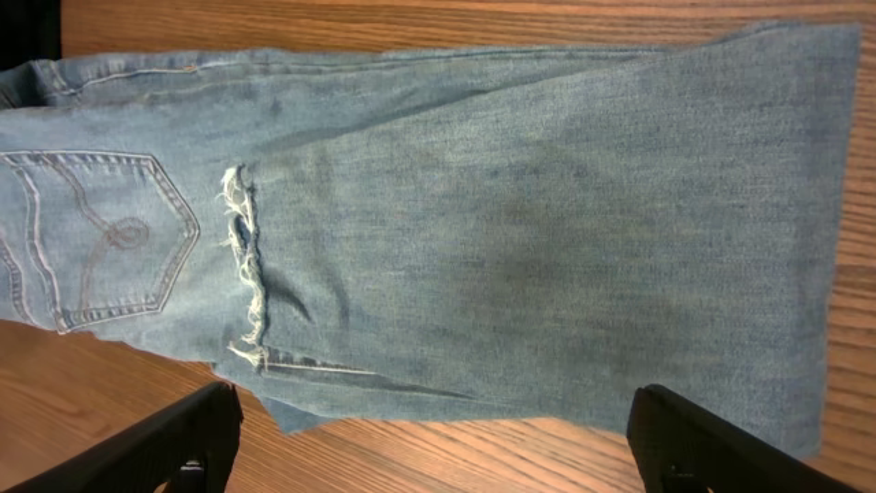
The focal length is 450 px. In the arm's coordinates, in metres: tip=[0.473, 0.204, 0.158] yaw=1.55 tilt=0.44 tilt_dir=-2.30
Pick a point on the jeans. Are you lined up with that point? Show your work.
Jeans: pixel (475, 233)
Going straight down, the gripper lands at: (533, 266)
Offset right in the picture ≈ -0.034 m
Offset up in the picture ≈ 0.016 m
Picture right, in the arm's axes = (cos(yaw), sin(yaw)) = (cos(1.55), sin(1.55)) = (0.021, 1.000)
Picture up, in the arm's axes = (-sin(yaw), cos(yaw)) = (-1.000, 0.021)
Move = offset right × picture right + offset up × picture up = -0.034 × (0.021, 1.000) + 0.016 × (-1.000, 0.021) = (-0.017, -0.034) m
New position = tip + move = (0.473, 0.204) + (-0.017, -0.034) = (0.456, 0.170) m
Length of the move = √((-0.017)² + (-0.034)²) = 0.038 m
Lined up (within 0.02 m)? 0.038 ≥ 0.02, so no
